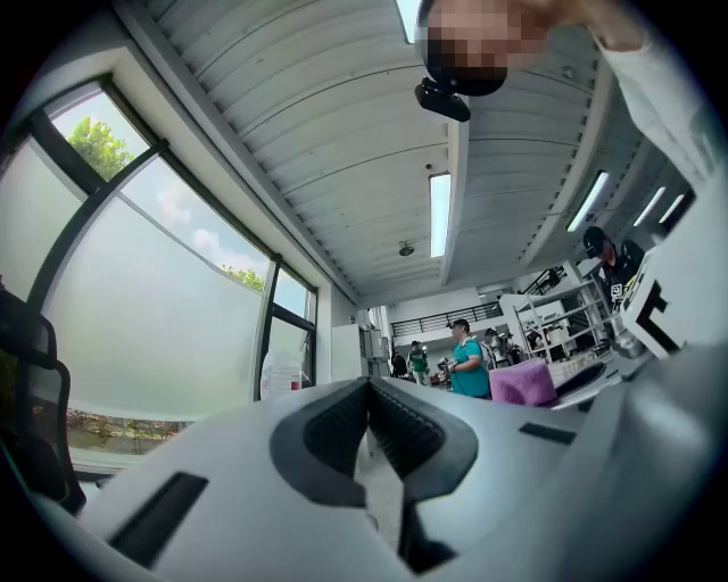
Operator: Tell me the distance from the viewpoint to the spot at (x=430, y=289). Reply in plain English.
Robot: Along the camera's viewing axis, the spot at (x=430, y=289) is 3.24 meters out.
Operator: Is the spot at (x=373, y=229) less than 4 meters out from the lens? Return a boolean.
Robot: true
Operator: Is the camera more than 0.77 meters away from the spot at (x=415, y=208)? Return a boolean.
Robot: true
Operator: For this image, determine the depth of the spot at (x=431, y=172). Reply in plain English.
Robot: The depth of the spot at (x=431, y=172) is 1.49 meters.
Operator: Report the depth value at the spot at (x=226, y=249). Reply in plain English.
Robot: Seen from the camera, the spot at (x=226, y=249) lies at a depth of 1.36 meters.
